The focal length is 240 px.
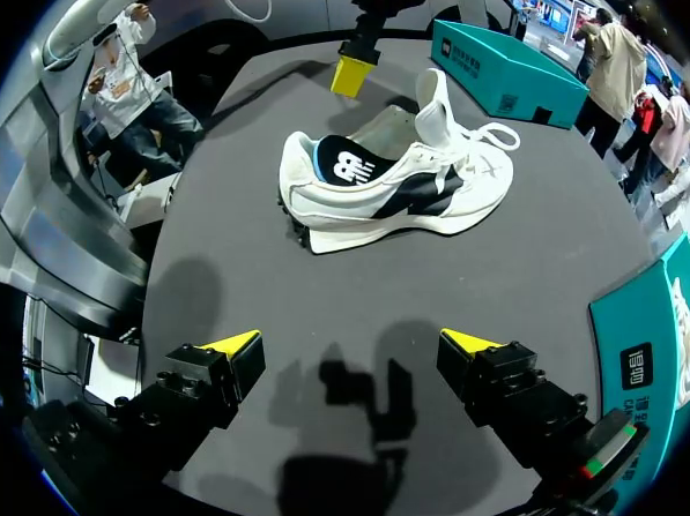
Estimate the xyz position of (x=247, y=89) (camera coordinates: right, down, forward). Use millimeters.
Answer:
(-263, -445, 502)

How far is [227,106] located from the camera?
18.46 inches

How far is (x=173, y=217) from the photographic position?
326 mm

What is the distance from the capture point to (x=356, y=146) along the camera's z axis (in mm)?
230

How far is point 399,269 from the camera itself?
0.845 feet

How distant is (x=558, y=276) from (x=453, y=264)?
0.160 metres

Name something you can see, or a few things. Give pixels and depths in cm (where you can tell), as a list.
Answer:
- dark insole (346, 161): 21.9 cm
- shoe (393, 189): 20.3 cm
- tongue (432, 96)

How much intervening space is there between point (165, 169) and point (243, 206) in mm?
1100

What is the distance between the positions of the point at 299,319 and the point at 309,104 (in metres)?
0.413

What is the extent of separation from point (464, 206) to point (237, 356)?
250 millimetres

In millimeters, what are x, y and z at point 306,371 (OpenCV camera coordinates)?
(-38, 111, 220)

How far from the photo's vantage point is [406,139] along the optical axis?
0.226m

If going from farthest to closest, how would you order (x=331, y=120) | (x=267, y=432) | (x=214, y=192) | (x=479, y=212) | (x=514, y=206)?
(x=331, y=120)
(x=214, y=192)
(x=514, y=206)
(x=479, y=212)
(x=267, y=432)

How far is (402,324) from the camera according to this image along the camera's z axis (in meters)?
0.232

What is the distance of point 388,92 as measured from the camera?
421 mm

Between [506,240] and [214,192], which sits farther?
[214,192]

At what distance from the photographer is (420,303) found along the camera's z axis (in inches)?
9.42

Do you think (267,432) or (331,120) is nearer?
(267,432)
